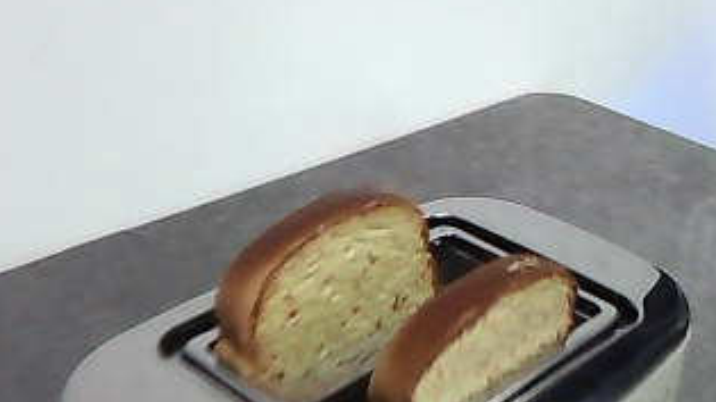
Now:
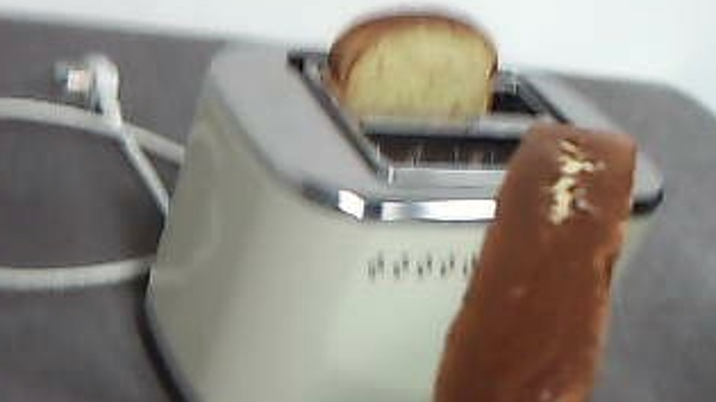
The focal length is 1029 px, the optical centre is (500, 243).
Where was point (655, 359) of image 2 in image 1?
out of view
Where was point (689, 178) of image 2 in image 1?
[614, 194]
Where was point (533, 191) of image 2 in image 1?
moved
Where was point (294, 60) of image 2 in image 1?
[171, 347]
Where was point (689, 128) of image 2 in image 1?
[582, 132]
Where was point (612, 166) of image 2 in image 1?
moved
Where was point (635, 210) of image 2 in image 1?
[676, 347]
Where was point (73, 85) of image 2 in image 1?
out of view
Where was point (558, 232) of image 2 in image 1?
moved
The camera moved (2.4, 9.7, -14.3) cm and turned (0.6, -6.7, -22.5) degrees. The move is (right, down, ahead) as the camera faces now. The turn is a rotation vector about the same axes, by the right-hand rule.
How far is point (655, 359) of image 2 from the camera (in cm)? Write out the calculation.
Same point in image 1: out of view, so can't triangulate
Estimated depth ≈ 77.5 cm
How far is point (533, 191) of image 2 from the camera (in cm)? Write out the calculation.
Same point in image 1: it moved, so can't triangulate
Estimated depth ≈ 11.4 cm
